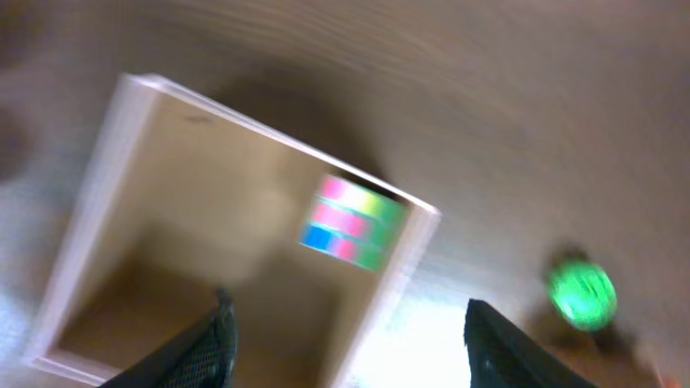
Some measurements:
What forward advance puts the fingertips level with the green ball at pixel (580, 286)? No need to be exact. 19cm ahead.
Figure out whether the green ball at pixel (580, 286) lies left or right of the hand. Right, as far as I can tell.
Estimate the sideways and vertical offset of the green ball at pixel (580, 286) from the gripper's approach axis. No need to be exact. Shift 22cm right and 14cm down.
